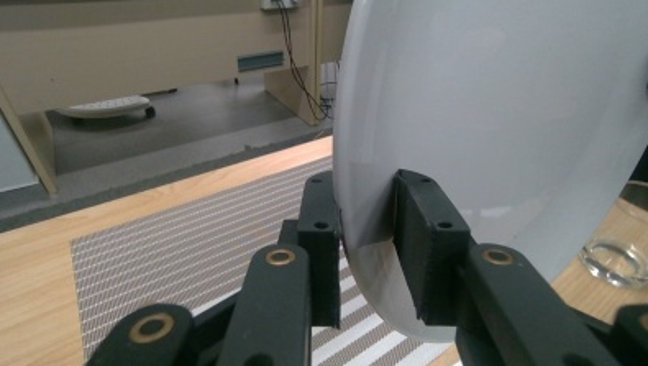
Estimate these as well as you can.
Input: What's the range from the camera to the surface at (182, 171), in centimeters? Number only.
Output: 149.2
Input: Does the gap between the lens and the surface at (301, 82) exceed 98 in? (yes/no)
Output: no
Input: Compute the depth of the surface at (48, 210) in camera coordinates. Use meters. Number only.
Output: 1.273
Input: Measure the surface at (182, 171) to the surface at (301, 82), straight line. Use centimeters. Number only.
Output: 69.3
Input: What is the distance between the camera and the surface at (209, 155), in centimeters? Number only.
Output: 159.9
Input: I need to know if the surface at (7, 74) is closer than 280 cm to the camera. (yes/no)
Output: yes
